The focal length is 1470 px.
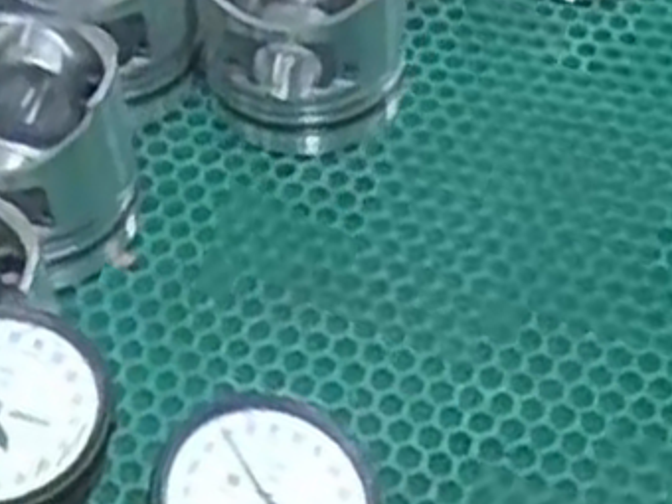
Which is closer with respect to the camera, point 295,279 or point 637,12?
point 295,279

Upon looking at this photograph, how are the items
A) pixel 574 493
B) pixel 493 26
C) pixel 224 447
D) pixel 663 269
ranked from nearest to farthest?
pixel 224 447 → pixel 574 493 → pixel 663 269 → pixel 493 26

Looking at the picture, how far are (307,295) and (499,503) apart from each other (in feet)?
0.410

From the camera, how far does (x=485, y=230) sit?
644 mm

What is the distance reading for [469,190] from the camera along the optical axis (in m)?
0.660

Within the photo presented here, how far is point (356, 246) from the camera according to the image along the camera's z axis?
25.19 inches

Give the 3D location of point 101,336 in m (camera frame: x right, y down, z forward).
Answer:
(-0.098, 0.035, 0.614)

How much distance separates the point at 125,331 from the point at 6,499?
0.281 m

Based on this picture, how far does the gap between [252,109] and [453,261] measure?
11.1 cm

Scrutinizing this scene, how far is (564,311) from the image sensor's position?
2.038 feet

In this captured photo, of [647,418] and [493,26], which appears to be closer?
[647,418]

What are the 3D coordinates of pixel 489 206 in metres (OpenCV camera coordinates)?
(0.068, -0.020, 0.653)

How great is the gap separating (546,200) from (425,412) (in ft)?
0.419

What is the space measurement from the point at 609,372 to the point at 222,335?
15.9 centimetres

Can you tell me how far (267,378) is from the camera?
60.0 centimetres

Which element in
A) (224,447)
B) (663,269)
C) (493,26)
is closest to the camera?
(224,447)

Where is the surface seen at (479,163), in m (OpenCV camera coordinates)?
(0.065, -0.041, 0.672)

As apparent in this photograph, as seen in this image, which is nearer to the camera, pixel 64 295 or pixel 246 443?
pixel 246 443

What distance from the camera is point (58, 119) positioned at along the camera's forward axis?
0.636 m

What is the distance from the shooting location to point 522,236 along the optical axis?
25.36 inches

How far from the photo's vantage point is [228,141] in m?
0.676

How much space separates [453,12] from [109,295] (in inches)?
9.65

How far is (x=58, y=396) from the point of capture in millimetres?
346
